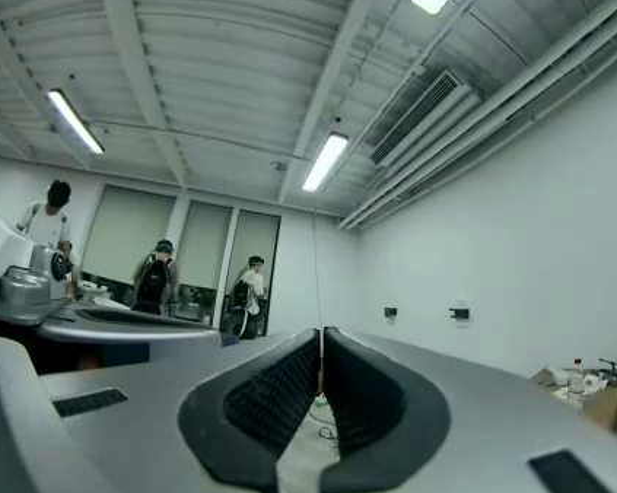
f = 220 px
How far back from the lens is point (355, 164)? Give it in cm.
The depth is 289.3 cm.
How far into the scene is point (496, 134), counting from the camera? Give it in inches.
Roughly 61.1 in.
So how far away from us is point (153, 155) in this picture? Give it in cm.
Roughly 299.4 cm from the viewpoint.
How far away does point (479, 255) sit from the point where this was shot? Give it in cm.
I'd say 178.0 cm.
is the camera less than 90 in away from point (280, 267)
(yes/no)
No
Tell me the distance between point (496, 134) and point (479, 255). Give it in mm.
It's about 1216 mm.
